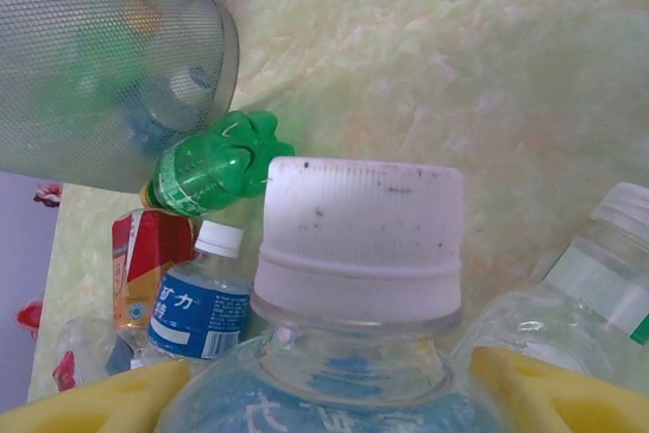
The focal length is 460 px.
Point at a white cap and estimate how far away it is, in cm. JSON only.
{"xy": [363, 234], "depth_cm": 7.5}
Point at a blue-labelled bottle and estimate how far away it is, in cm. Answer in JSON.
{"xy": [344, 395], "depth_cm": 7.2}
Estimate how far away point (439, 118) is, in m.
0.27
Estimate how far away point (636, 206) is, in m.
0.17
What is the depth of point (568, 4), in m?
0.24
